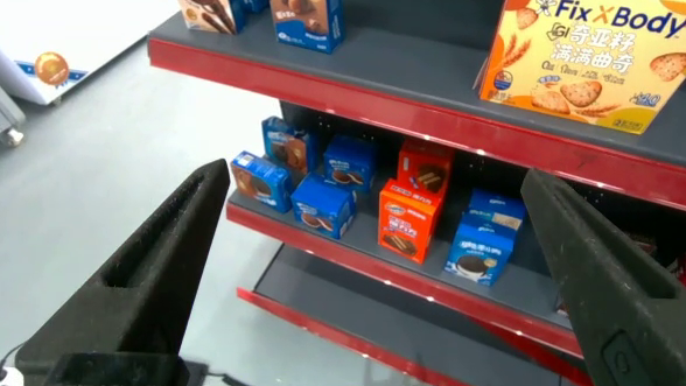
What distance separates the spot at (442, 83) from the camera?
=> Approximately 48.7 cm.
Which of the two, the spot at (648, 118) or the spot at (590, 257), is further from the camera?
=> The spot at (648, 118).
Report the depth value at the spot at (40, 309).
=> Approximately 136.4 cm.
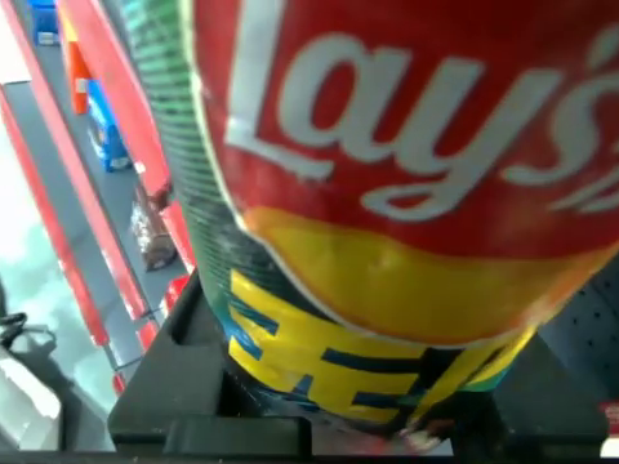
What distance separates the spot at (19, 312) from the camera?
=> Approximately 103.1 cm.
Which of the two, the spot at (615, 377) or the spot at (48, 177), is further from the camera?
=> The spot at (48, 177).
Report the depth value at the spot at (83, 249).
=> Approximately 108.7 cm.
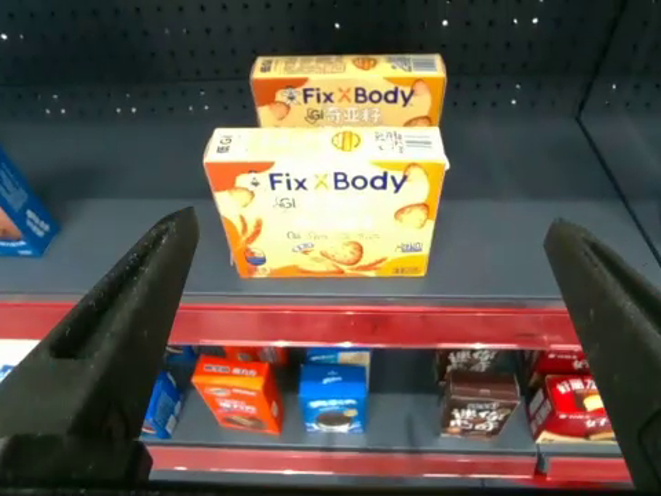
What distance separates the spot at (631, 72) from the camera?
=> Approximately 55.6 cm.
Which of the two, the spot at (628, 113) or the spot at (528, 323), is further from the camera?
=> The spot at (628, 113).
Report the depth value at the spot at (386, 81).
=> Approximately 41.0 cm.
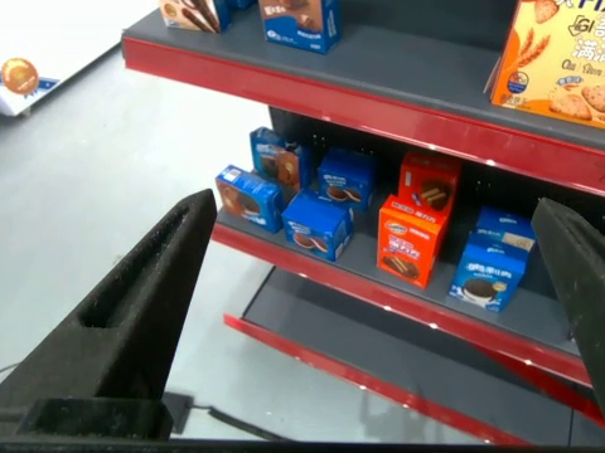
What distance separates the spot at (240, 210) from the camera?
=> Approximately 91.5 cm.
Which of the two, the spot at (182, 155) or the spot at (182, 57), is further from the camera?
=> The spot at (182, 155).
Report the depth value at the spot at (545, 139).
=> Approximately 40.2 cm.
